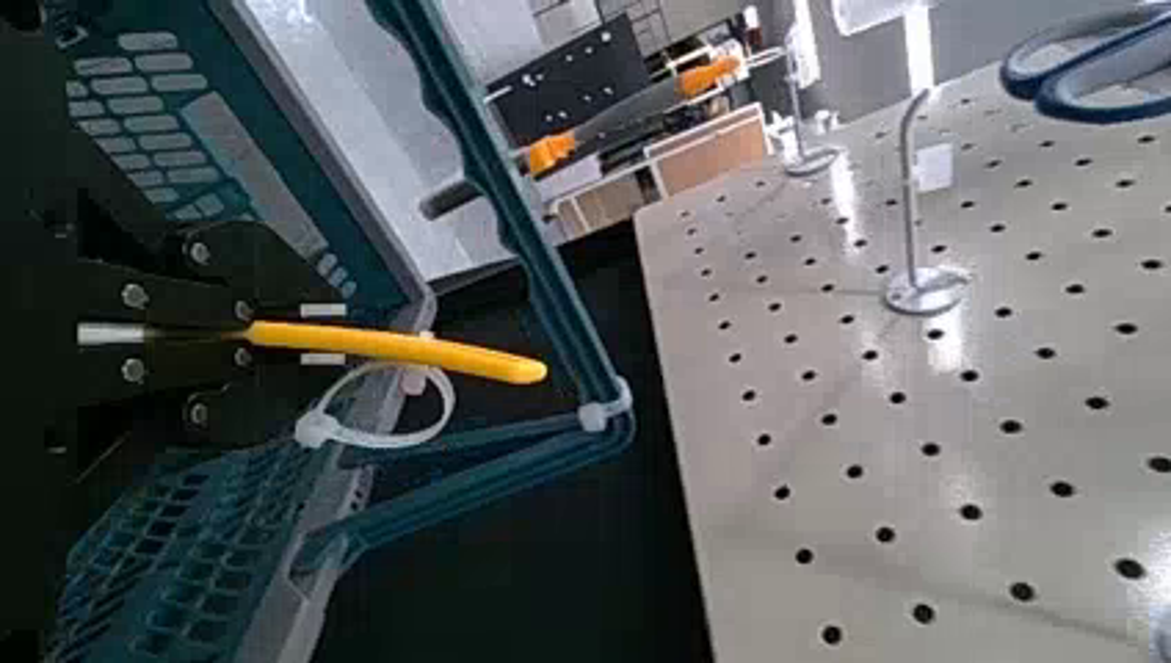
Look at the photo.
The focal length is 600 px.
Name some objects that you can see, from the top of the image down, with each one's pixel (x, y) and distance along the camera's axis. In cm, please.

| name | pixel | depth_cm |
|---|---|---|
| blue scissors | [1139, 45] | 21.1 |
| metal hook stand | [807, 161] | 42.4 |
| metal hook stand | [923, 291] | 28.5 |
| white zip tie | [595, 418] | 18.3 |
| teal plastic basket | [236, 556] | 21.9 |

